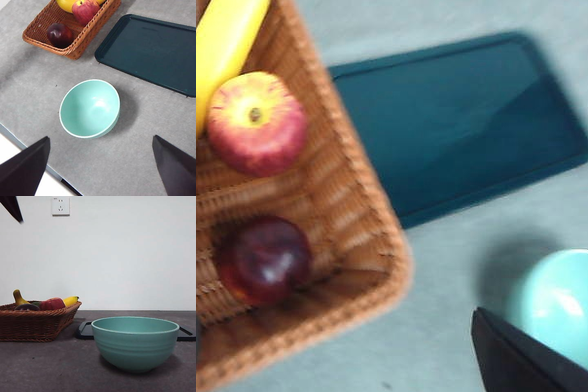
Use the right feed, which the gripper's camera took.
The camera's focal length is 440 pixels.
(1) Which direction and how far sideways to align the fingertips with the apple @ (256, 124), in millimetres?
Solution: left: 55 millimetres
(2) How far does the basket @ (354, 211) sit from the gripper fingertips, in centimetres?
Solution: approx. 20.3 centimetres
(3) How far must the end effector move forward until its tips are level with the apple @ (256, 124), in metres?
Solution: approx. 0.192 metres
